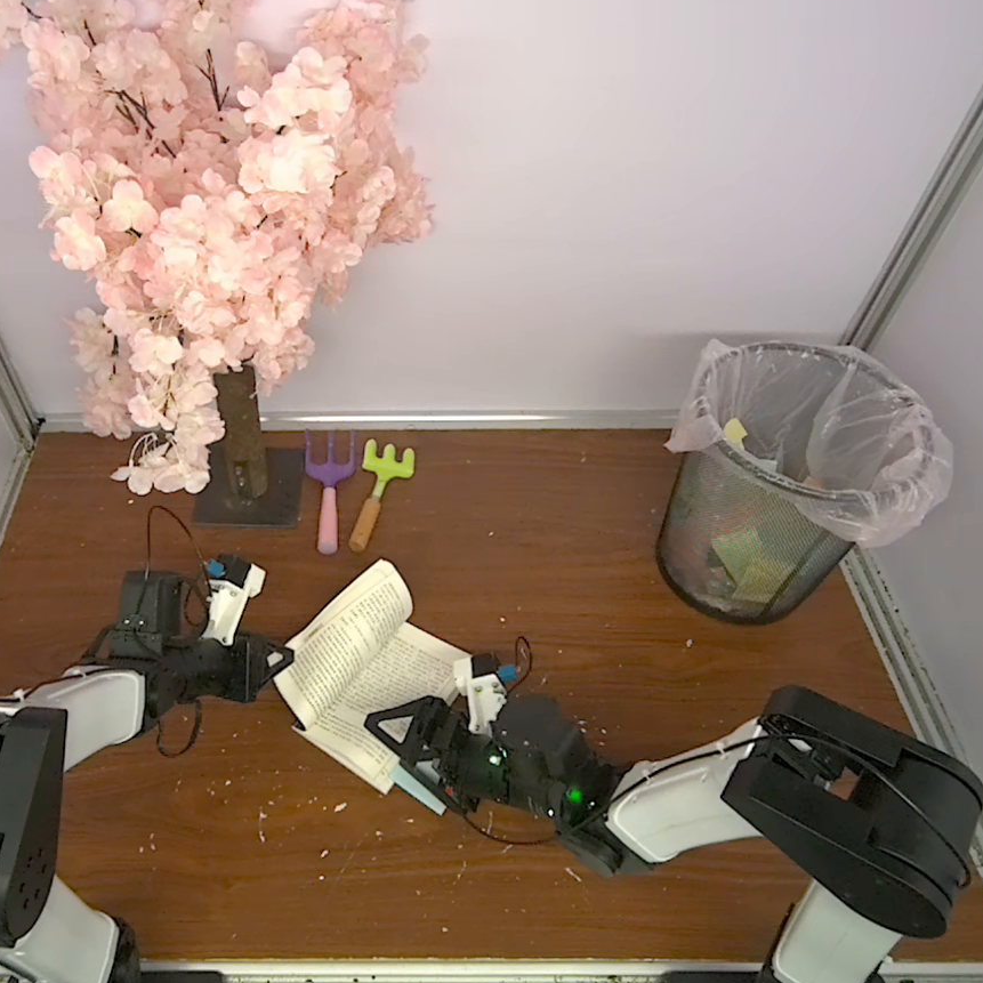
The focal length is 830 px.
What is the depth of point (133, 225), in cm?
66.9
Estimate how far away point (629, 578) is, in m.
1.059
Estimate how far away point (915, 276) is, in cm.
102.7
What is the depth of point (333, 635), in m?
0.932
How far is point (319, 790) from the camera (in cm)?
89.0
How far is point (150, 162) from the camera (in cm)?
76.9
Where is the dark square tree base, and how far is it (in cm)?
(279, 504), 114.6 cm
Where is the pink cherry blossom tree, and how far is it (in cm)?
(203, 190), 68.8 cm
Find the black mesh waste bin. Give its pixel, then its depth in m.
(739, 541), 0.940 m
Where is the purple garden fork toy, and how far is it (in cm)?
(329, 474), 116.9 cm
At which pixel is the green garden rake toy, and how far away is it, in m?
(384, 466), 1.176 m
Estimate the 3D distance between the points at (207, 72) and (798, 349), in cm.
70.0
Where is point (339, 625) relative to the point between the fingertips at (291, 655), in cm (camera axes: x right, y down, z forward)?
5.4, -3.4, 0.4
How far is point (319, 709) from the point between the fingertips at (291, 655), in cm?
6.7
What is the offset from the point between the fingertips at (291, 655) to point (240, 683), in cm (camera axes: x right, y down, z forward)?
-4.2, 0.9, -9.7
